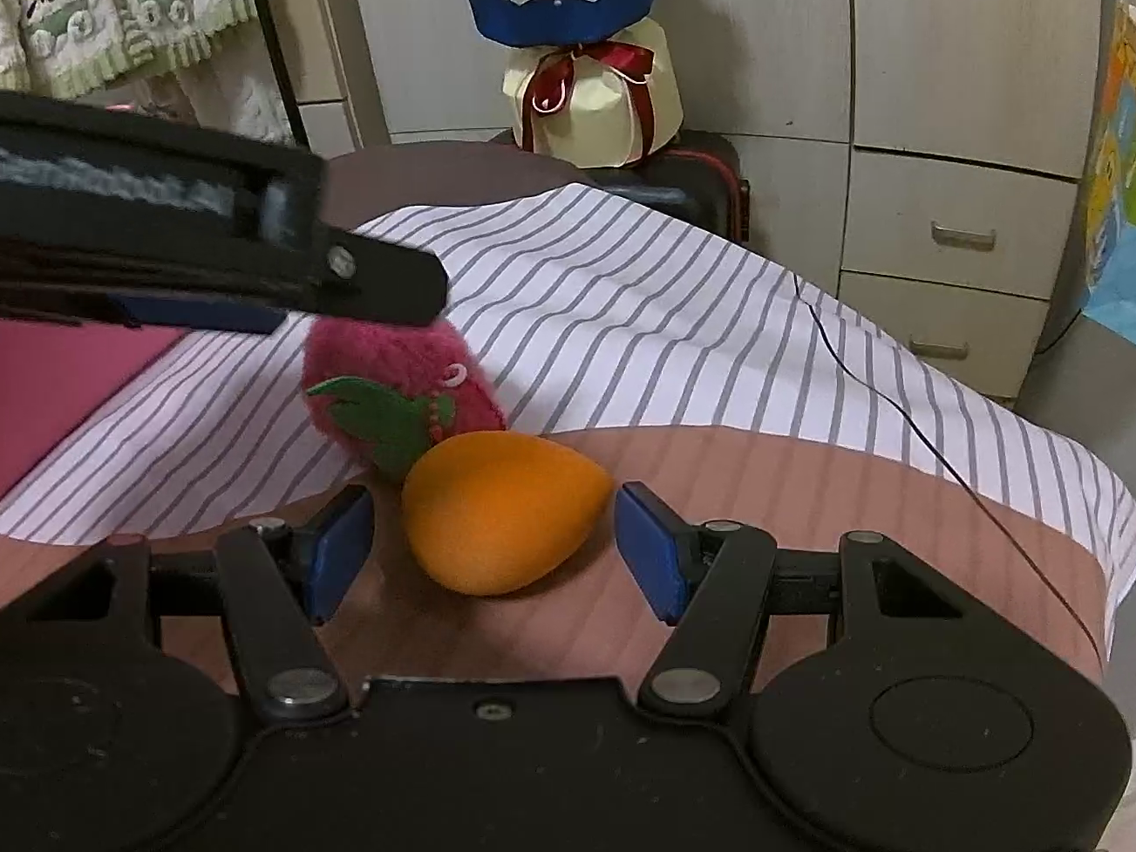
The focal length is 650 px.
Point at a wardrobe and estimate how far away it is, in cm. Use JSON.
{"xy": [877, 9], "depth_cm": 59.7}
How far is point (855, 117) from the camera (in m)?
0.694
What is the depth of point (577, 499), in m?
0.150
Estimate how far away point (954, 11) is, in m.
0.547
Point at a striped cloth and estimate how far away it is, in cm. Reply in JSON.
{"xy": [602, 312], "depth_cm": 26.0}
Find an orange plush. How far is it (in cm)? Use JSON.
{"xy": [494, 508], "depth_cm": 14.4}
